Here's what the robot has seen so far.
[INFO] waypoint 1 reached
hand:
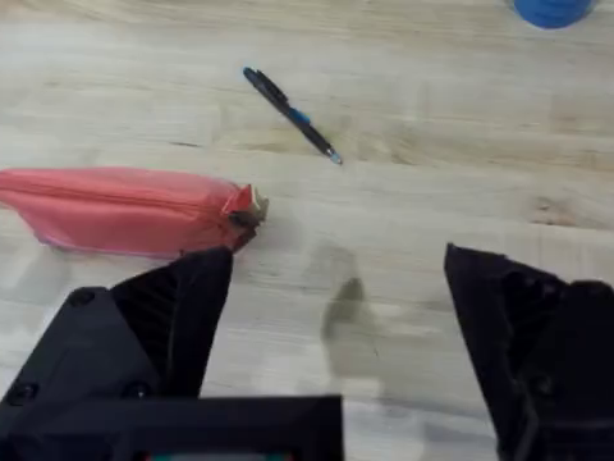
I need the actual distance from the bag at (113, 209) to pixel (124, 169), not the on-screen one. I'd say 54 mm.
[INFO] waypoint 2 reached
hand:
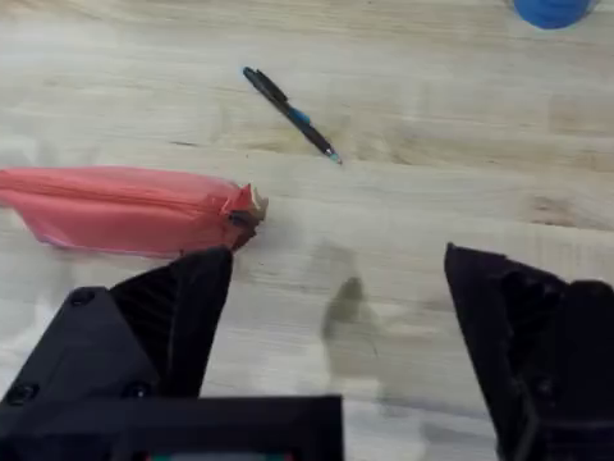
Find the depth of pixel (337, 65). Pixel (337, 65) sits about 485 mm away.
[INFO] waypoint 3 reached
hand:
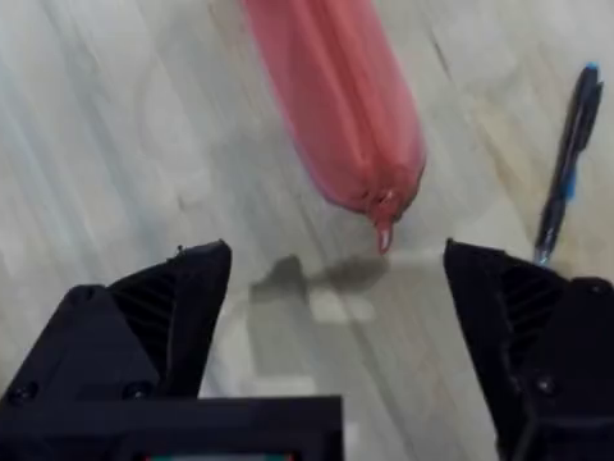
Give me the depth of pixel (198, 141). Close to 340 mm.
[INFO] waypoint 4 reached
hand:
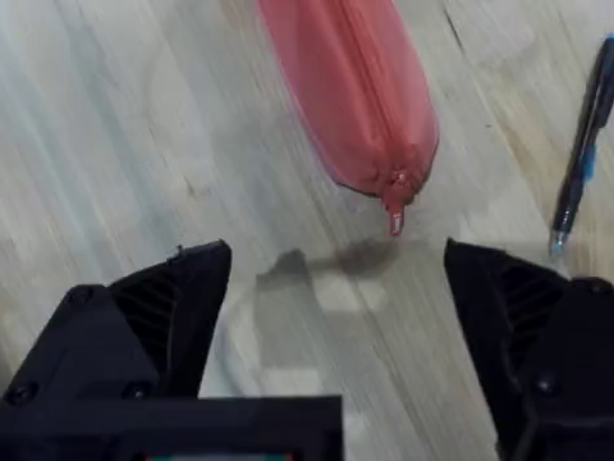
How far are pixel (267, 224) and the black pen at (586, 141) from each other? It's about 218 mm.
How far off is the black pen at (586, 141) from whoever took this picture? I'd say 290 mm.
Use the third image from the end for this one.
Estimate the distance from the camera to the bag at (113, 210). Around 404 mm.
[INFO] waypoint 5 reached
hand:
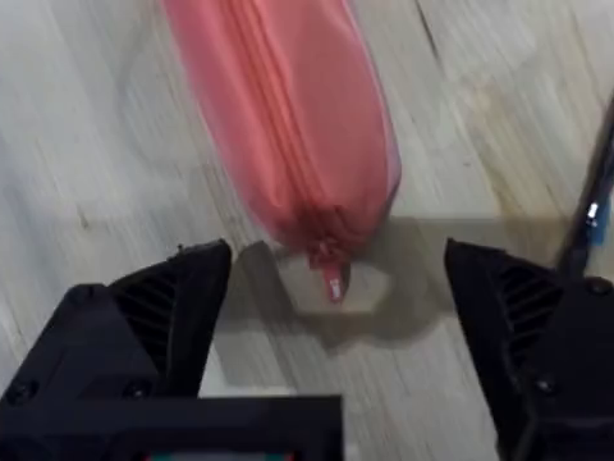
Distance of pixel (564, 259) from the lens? 219 mm.
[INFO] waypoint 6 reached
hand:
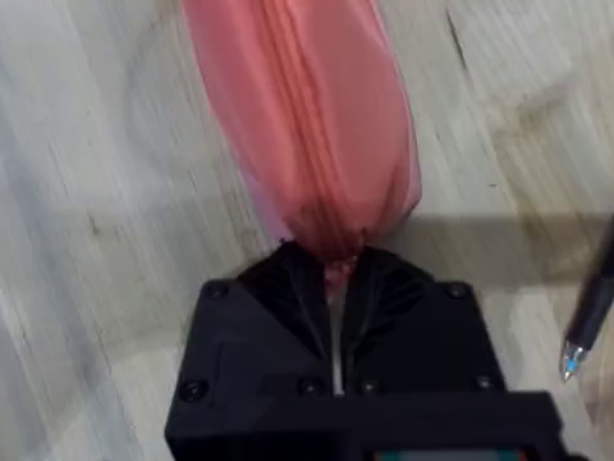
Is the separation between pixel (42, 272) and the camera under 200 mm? no
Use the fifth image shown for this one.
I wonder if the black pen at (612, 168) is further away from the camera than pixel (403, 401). no
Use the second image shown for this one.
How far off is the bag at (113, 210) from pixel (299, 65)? It comes to 237 mm.
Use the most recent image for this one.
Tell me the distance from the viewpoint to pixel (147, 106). It's roughly 251 mm from the lens.
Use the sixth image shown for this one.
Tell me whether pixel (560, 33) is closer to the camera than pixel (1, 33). yes
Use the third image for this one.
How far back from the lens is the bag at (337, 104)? 246 mm.
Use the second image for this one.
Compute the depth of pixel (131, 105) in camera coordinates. Pixel (131, 105) sits about 514 mm away.
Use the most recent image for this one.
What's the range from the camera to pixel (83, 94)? The camera is 258 mm from pixel (83, 94).
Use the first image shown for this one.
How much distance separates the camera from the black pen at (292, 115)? It's roughly 476 mm from the lens.
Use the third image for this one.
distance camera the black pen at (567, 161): Approximately 302 mm.
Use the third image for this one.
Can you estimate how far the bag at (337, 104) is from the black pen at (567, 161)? approx 168 mm
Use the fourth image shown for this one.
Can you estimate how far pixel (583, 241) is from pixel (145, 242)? Approximately 302 mm.
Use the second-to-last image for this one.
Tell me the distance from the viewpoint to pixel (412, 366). Its depth is about 240 mm.
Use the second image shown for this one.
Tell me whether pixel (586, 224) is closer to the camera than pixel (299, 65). yes
